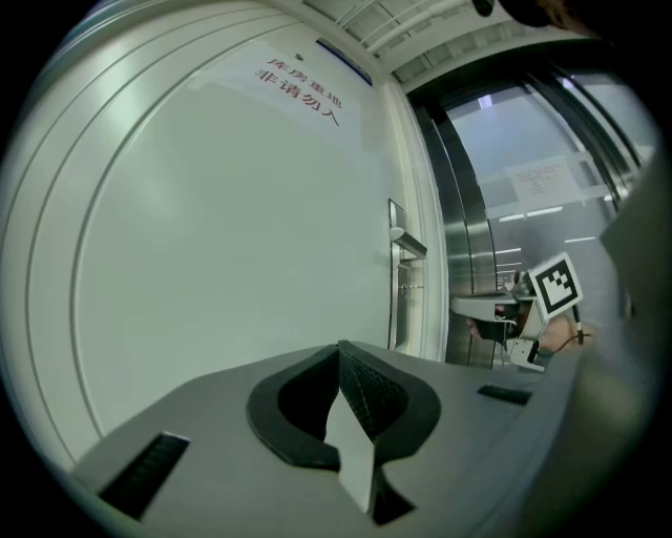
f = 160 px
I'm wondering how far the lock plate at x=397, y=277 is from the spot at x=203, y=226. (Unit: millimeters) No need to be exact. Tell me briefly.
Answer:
About 320 millimetres apart.
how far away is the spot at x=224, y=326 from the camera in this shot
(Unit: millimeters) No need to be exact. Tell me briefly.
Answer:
123 millimetres from the camera.
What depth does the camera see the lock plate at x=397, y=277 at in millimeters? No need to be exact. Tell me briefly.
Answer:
Around 313 millimetres.
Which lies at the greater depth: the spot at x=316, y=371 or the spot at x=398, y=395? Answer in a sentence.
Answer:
The spot at x=316, y=371 is deeper.
